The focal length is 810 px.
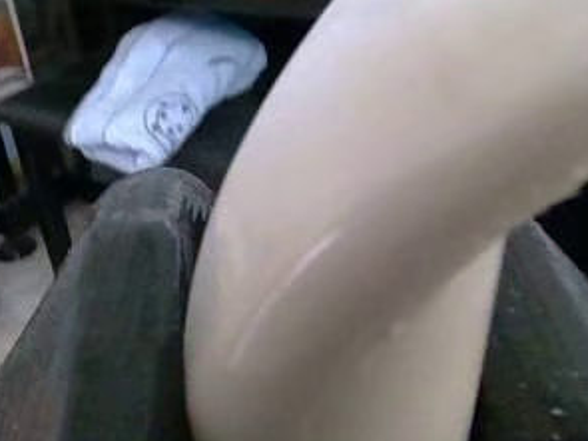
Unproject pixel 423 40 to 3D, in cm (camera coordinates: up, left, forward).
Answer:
(1.4, -1.0, 6.7)

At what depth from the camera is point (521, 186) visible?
69mm

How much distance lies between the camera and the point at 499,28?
0.063 metres

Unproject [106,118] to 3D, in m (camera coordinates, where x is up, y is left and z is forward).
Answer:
(0.114, 0.210, 0.888)

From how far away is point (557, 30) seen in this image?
0.203ft

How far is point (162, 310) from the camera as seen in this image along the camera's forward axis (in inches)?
2.57

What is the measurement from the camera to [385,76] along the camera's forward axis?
0.069 meters

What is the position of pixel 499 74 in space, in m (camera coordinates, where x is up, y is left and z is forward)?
(0.011, -0.015, 0.064)

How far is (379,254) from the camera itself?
0.069m

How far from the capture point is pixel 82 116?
2.973 feet

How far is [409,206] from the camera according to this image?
0.068 metres

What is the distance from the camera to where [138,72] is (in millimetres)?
924
